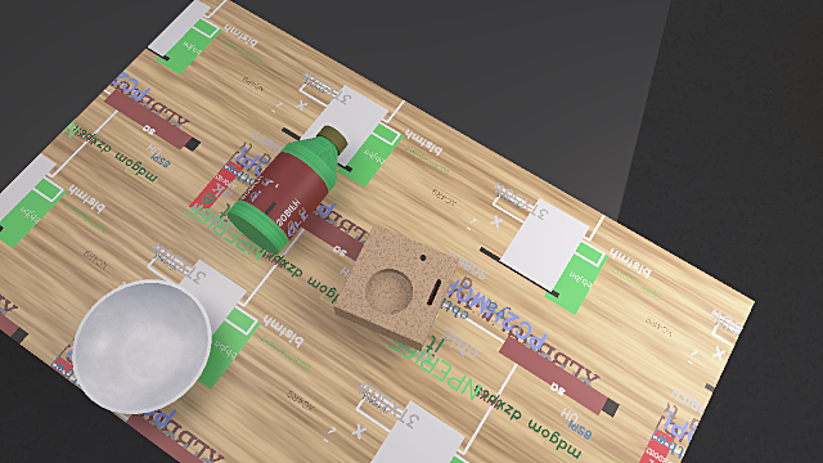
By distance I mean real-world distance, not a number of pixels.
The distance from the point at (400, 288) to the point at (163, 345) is 22 cm.
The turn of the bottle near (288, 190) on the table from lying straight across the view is 56°.
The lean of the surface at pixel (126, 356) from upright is 90°.
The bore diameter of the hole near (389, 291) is 4 cm.
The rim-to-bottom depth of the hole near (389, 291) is 1 cm.
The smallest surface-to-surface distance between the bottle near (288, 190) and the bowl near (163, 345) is 8 cm.
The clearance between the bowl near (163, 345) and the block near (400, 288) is 11 cm.
